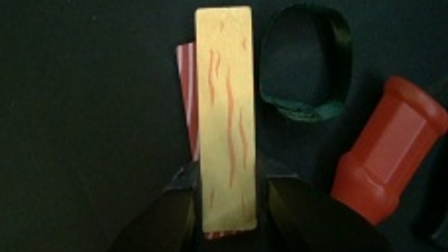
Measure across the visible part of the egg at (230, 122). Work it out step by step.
Physical size: about 2.3 cm
Edges: (198, 123), (253, 122)
Apparent size = sqrt((253 - 198)^2 + (123 - 122)^2) = 55 px
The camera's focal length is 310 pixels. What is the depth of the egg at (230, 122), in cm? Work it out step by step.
Distance = focal length * physical size / apparent size = 310 * 2.3 / 55 = 13.0 cm
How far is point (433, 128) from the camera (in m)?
0.133
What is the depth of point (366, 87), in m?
0.153
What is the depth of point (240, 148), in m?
0.129
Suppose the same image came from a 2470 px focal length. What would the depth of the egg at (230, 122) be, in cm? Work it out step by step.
Distance = focal length * physical size / apparent size = 2470 * 2.3 / 55 = 103.3 cm
